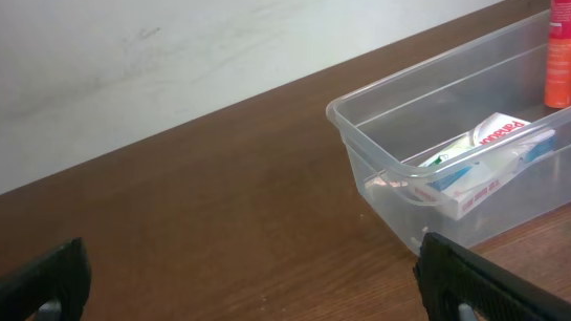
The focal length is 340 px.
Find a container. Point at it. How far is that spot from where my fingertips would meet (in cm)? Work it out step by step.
Where the fingertips would meet: pixel (252, 253), depth ≈ 9.5 cm
Container: pixel (360, 115), depth ≈ 32.1 cm
Ahead = object depth − fingertip depth = 32.1 − 9.5 = 22.6 cm
Right of the fingertips ≈ 9.9 cm
Down from the fingertips ≈ -5.0 cm
Distance = √(ahead² + right² + down²) = √(22.6² + 9.9² + (-5.0)²) = 25.2 cm
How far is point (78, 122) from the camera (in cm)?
59.1
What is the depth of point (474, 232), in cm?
25.2
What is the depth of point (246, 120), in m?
0.56
